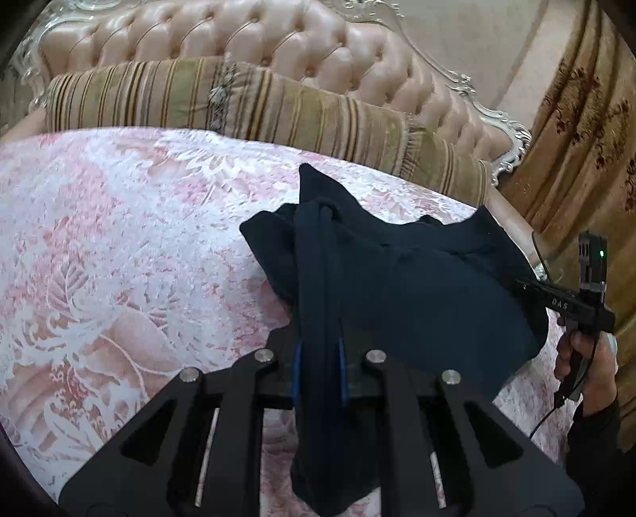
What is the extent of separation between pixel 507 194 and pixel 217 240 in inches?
55.29

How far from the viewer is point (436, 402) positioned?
0.206 ft

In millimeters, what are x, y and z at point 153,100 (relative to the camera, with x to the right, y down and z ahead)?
(-367, -329, 365)

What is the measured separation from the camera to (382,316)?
0.15 m

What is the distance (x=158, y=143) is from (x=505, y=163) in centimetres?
143.6

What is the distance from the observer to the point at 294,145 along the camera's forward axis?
520 millimetres

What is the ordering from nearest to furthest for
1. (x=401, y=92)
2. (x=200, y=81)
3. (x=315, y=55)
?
1. (x=200, y=81)
2. (x=315, y=55)
3. (x=401, y=92)

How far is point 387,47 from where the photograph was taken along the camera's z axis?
0.59m

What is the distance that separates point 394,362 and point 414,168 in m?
0.76

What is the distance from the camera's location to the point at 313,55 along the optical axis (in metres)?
0.53

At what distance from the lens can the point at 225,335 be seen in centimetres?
13.4

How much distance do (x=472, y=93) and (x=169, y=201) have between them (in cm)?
139.1

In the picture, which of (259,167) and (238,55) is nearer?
(259,167)

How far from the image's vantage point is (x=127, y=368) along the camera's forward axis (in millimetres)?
93

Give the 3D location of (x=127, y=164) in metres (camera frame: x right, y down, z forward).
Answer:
(-0.204, -0.091, 0.187)

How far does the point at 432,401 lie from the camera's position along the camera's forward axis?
6.3 cm

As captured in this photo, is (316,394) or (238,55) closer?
(316,394)
